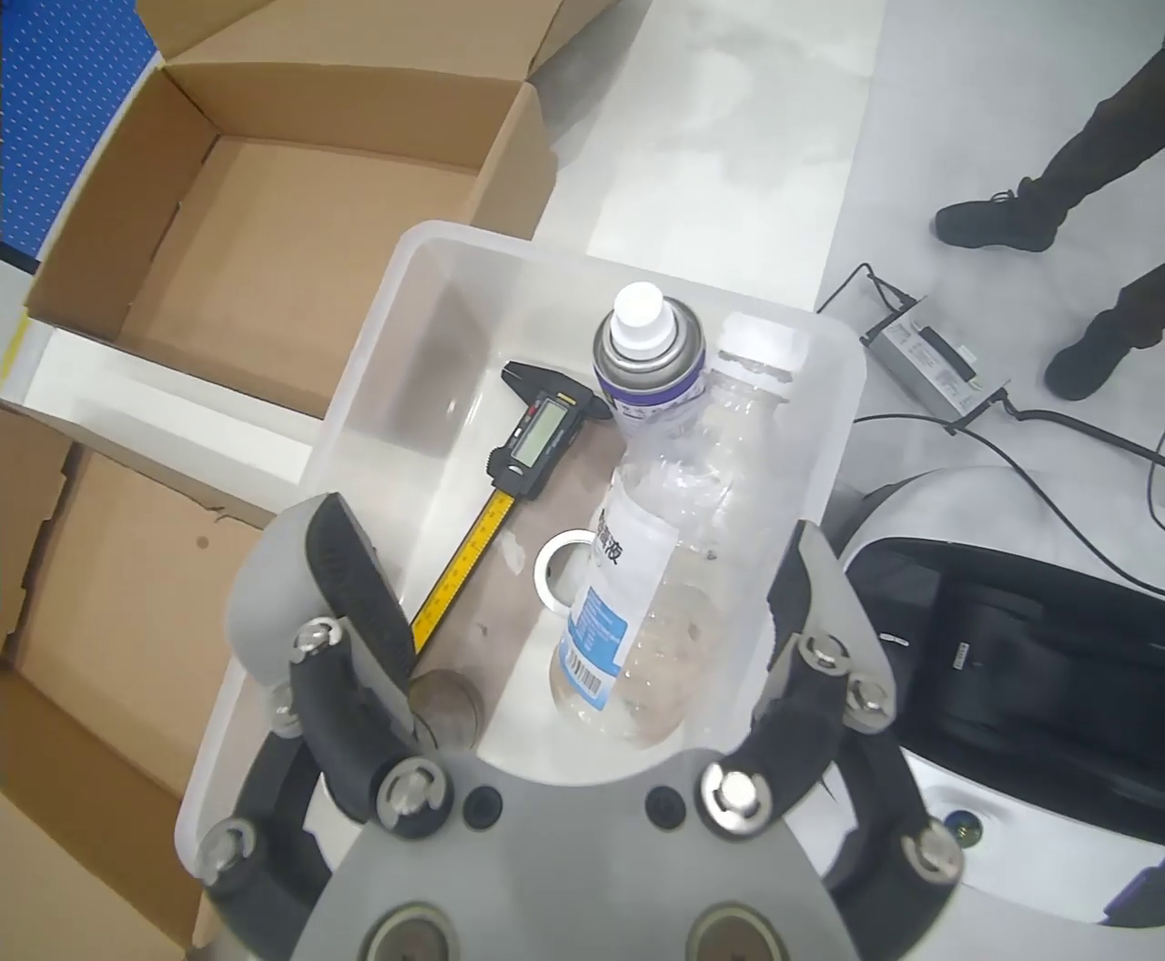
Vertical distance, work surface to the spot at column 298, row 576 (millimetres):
173
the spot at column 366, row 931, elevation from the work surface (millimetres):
206
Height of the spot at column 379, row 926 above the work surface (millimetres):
205
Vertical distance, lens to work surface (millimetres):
255
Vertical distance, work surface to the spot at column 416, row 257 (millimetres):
95
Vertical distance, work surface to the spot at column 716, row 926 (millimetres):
200
